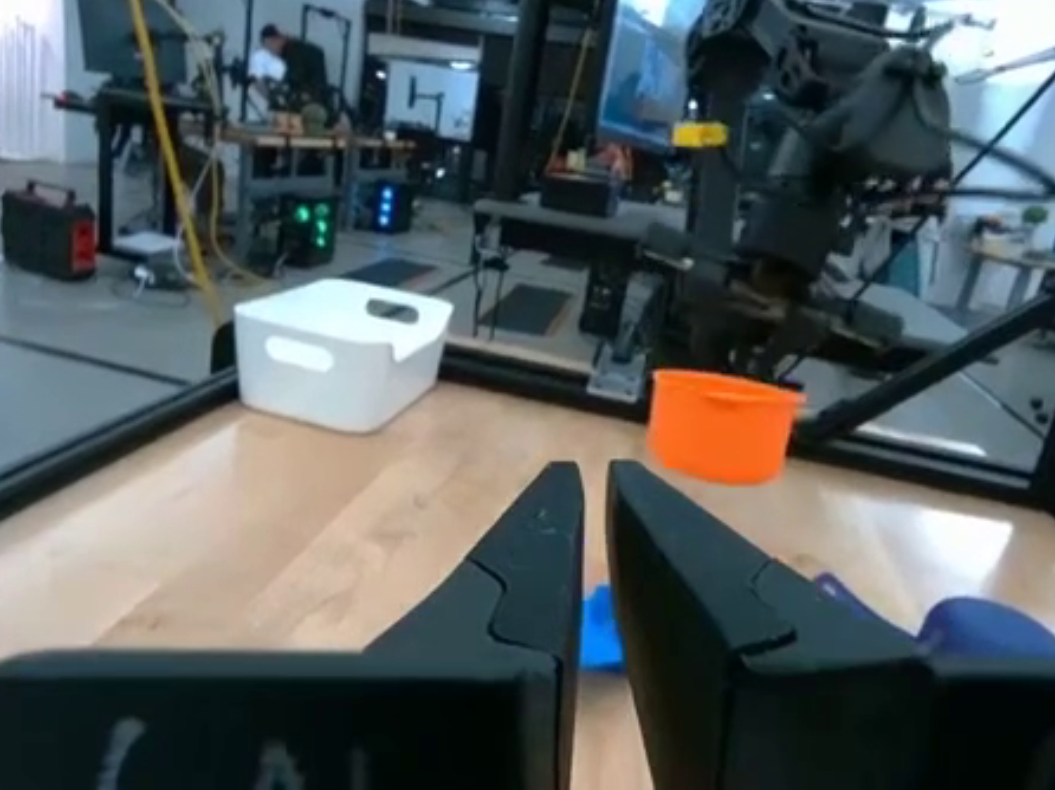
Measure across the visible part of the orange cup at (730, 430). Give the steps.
Real size ≈ 8.3 cm
Opposite edges: (651, 417), (787, 440)
Apparent size = √((787 − 651)² + (440 − 417)²) = 138 px
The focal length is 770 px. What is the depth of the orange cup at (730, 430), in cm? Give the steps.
Depth = focal length × real size ÷ apparent size = 770 × 8.3 ÷ 138 = 46.3 cm
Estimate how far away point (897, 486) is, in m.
0.705
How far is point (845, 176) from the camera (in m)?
0.459
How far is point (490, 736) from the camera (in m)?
0.036
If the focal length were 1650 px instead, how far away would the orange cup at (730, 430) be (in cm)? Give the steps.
Depth = focal length × real size ÷ apparent size = 1650 × 8.3 ÷ 138 = 99.2 cm
